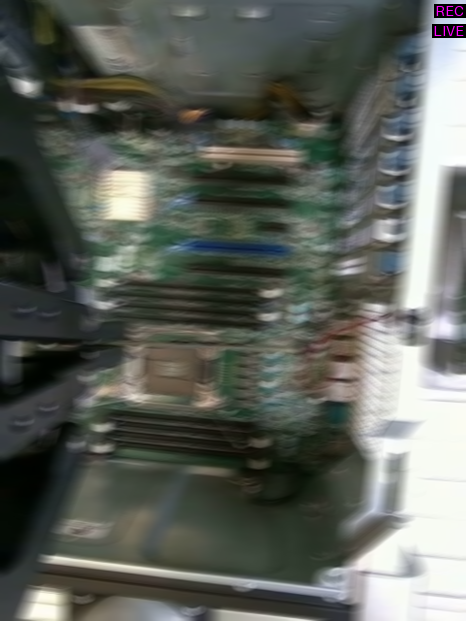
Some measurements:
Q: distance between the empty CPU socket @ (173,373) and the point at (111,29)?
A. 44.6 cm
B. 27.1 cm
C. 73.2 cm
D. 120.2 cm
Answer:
B
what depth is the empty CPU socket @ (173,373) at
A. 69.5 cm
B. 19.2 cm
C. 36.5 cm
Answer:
C
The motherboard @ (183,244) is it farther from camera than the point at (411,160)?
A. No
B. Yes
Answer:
B
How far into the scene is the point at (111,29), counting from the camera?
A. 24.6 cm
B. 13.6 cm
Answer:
A
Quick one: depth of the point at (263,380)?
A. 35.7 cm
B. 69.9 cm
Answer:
A
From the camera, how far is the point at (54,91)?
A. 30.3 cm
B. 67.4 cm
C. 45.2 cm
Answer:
A
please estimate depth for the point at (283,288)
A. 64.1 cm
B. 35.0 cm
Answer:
B
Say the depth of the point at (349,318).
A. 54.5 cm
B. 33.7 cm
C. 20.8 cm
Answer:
B
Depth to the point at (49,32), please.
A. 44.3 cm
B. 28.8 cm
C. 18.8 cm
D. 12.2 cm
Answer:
B
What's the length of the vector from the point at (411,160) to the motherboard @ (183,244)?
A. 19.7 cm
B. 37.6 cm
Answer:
A
